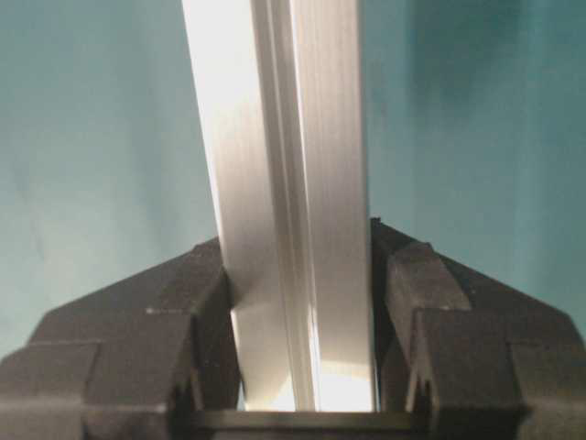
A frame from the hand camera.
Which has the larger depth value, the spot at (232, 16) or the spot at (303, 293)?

The spot at (303, 293)

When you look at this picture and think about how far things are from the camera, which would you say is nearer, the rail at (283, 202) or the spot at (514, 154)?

The rail at (283, 202)

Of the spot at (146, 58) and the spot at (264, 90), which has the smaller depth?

The spot at (264, 90)

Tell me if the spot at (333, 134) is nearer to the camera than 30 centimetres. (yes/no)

Yes

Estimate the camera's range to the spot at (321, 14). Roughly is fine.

10 centimetres

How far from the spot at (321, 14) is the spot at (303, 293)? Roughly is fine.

6 centimetres

